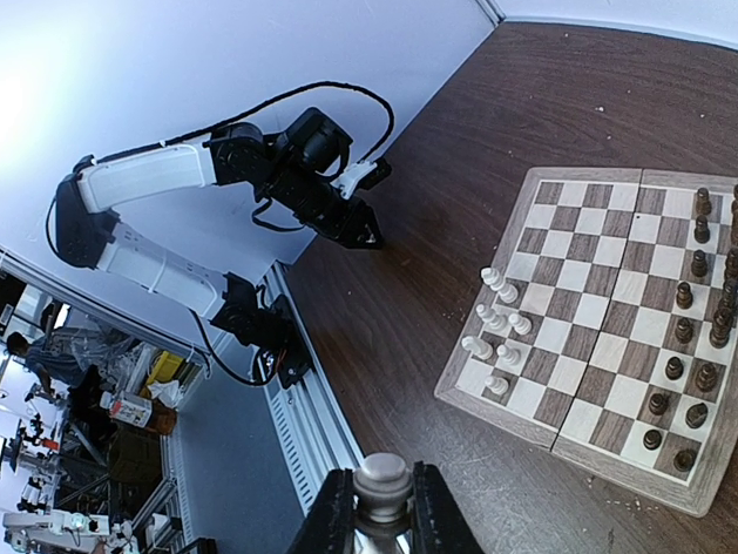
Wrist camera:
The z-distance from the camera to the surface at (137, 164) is 40.8 cm.
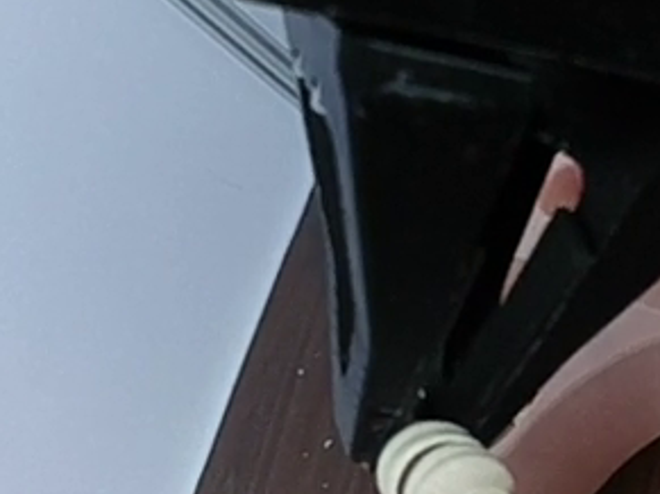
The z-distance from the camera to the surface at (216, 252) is 71.6 cm.
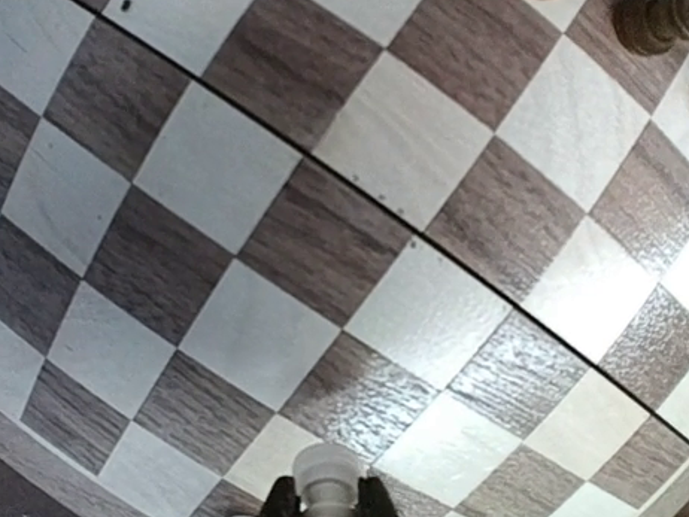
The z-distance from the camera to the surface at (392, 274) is 11.6 cm.
